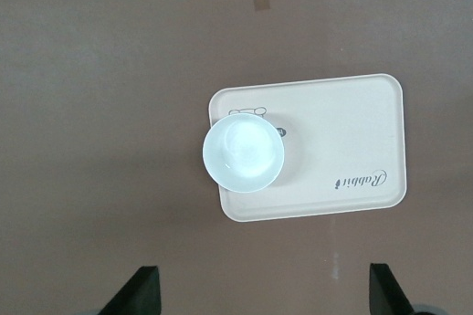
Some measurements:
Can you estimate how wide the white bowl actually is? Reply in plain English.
My estimate is 118 mm.
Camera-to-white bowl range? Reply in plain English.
Roughly 557 mm from the viewpoint.
